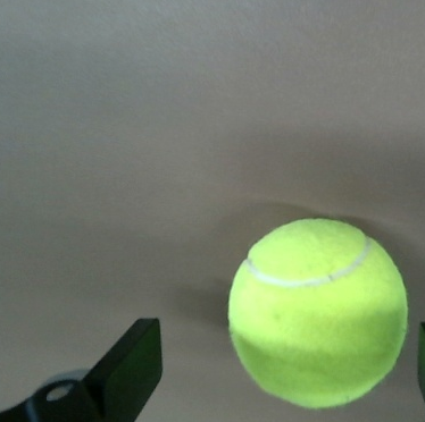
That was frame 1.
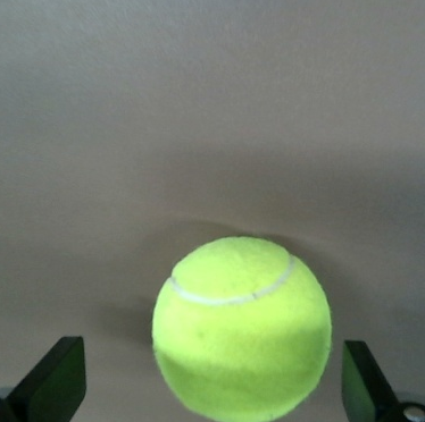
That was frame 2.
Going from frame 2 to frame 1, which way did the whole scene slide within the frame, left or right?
Right
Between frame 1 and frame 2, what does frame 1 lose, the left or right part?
Right
